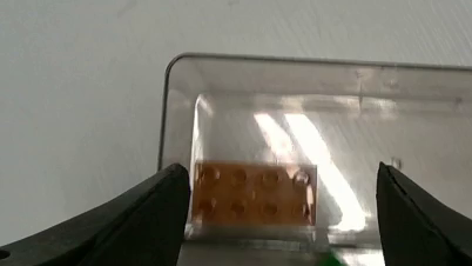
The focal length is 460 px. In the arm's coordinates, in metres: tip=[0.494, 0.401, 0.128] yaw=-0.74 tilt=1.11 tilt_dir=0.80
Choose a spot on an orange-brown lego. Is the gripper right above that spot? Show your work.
Orange-brown lego: at (234, 193)
Spot straight below the gripper: (276, 194)
Offset right in the picture ≈ -0.022 m
Offset up in the picture ≈ 0.000 m
Picture right, in the arm's axes = (cos(yaw), sin(yaw)) = (cos(-0.74), sin(-0.74)) = (0.738, -0.674)
Picture up, in the arm's axes = (-sin(yaw), cos(yaw)) = (0.674, 0.738)
Move = offset right × picture right + offset up × picture up = -0.022 × (0.738, -0.674) + 0.000 × (0.674, 0.738) = (-0.016, 0.015) m
Target = tip + move = (0.494, 0.401) + (-0.016, 0.015) = (0.478, 0.416) m
Length of the move = √((-0.016)² + 0.015²) = 0.022 m
Lined up (within 0.02 m)? 0.022 ≥ 0.02, so no
